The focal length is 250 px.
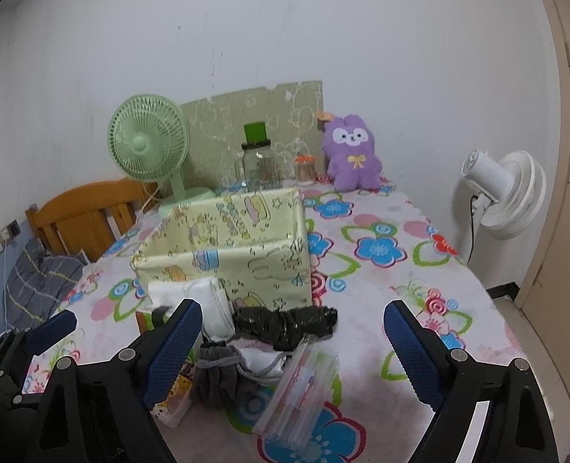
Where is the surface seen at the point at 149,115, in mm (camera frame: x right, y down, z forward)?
(-293, -248, 436)

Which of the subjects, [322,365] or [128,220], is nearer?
[322,365]

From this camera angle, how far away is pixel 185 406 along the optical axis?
0.576 ft

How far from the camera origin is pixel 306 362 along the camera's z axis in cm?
19.7

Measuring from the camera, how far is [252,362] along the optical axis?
20.2cm

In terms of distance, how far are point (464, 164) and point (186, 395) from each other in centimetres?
81.8

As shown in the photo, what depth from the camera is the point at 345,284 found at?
305mm

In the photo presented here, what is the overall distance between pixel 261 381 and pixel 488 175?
711mm

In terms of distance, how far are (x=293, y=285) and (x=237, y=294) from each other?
6.1 centimetres

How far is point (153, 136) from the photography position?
18.04 inches

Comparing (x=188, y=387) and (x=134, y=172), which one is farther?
(x=134, y=172)

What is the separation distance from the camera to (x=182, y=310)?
99 millimetres

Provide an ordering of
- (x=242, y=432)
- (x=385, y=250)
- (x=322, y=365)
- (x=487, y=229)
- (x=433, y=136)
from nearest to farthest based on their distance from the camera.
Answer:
(x=242, y=432), (x=322, y=365), (x=385, y=250), (x=487, y=229), (x=433, y=136)

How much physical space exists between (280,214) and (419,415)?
0.309m

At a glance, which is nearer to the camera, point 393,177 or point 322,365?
point 322,365

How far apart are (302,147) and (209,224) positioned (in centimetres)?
41.9

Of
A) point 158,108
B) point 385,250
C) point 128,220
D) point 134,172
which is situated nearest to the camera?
point 385,250

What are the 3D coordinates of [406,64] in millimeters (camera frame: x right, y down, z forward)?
(344, -483, 536)

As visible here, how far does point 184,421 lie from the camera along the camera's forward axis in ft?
0.544

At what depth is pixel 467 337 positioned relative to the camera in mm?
193

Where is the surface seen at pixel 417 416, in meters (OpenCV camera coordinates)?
(0.108, 0.153, 0.141)

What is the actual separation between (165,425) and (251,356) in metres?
0.116

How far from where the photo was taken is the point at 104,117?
62.8 cm
